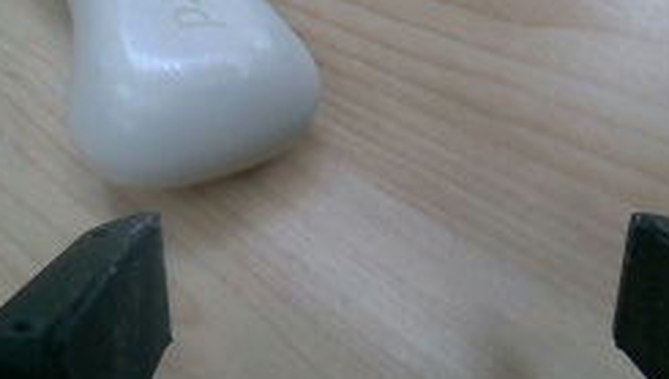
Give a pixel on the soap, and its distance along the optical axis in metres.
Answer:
(173,39), 0.115 metres

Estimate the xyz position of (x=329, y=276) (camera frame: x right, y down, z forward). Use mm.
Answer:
(-1, 19, 127)

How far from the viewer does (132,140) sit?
112 mm

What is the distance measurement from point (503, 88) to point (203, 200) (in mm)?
79

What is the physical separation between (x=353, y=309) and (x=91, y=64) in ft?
0.233

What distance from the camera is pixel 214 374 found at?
0.117 meters

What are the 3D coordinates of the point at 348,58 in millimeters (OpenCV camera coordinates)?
(4, -33, 153)

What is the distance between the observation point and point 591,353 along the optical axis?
122 millimetres

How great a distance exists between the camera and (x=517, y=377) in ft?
0.392

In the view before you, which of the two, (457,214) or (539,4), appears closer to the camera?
(457,214)

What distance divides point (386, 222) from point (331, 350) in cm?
3.1

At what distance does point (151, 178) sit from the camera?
11.5cm

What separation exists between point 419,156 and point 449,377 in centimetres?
5.1

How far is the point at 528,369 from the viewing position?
0.120 metres

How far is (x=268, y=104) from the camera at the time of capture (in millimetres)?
118

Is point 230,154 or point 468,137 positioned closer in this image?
point 230,154

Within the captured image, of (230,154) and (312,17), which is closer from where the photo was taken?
(230,154)

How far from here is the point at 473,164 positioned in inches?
5.53
